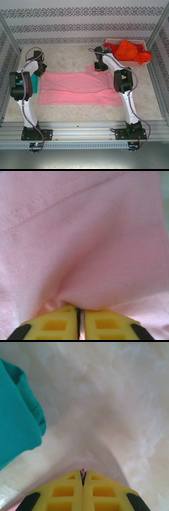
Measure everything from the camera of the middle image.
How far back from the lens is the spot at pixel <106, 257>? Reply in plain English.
8.4 centimetres, roughly.
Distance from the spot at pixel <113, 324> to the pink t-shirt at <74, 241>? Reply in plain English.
Around 4.9 centimetres.
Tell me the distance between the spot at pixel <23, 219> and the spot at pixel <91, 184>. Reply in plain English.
4.1 centimetres or so.
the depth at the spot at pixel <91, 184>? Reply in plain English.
Roughly 7.3 centimetres.
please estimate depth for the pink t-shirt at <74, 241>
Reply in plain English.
That's 8.0 centimetres.
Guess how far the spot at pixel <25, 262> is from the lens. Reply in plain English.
The camera is 8.2 centimetres from the spot at pixel <25, 262>.
